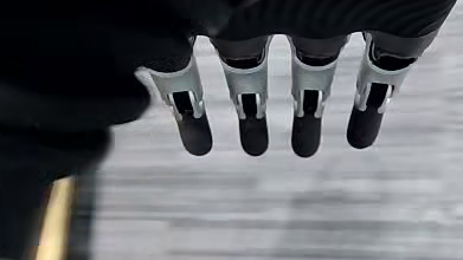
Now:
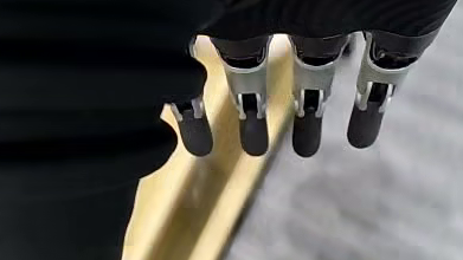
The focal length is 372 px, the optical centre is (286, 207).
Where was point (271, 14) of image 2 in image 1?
on the gripper
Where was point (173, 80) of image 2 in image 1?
on the gripper
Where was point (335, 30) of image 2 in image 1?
on the gripper
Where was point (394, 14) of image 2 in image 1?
on the gripper
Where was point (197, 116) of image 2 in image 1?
on the gripper
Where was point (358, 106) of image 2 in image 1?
on the gripper
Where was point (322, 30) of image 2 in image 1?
on the gripper
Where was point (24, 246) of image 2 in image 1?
on the gripper
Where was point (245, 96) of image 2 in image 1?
on the gripper
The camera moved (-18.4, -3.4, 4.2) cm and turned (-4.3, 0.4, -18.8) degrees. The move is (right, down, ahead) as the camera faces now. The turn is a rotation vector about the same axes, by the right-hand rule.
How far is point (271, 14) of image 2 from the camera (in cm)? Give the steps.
In image 1: it moves with the camera, so can't triangulate
Depth by eye: about 8.6 cm
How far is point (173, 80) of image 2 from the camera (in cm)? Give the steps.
In image 1: it moves with the camera, so can't triangulate
Depth by eye: about 6.1 cm
